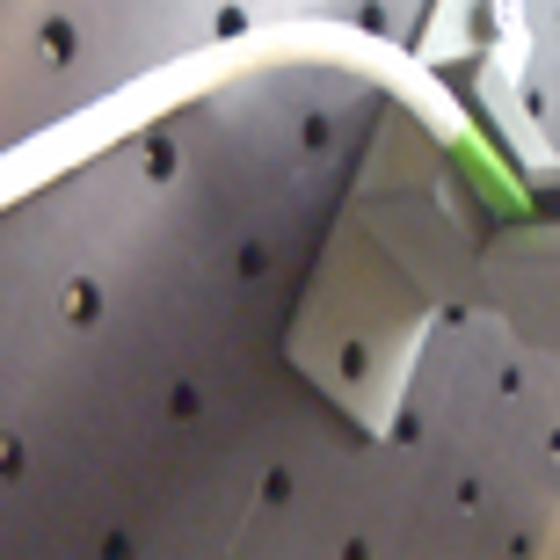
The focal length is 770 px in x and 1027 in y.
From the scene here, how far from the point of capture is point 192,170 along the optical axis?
0.463 ft

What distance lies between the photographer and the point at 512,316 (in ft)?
0.447

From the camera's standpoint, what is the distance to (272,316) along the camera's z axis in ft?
0.495

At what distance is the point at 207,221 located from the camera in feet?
0.469

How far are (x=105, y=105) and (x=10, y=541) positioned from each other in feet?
0.193

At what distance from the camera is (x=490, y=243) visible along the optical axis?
0.451 ft

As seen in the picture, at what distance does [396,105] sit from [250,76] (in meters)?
0.033

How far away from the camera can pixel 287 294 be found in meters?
0.153

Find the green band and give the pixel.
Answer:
(483,178)

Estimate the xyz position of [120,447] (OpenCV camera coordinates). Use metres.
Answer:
(-0.029, 0.023, 0.135)

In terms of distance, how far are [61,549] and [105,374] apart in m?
0.025

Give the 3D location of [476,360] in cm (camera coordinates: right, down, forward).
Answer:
(4.7, 1.5, 18.0)

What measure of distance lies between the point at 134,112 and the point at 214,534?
0.203ft

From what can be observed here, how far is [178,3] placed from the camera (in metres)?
0.138

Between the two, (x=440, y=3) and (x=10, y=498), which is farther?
(x=440, y=3)

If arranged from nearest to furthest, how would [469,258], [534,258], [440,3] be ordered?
[534,258]
[469,258]
[440,3]

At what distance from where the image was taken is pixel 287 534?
154 millimetres

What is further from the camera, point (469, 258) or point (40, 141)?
point (469, 258)
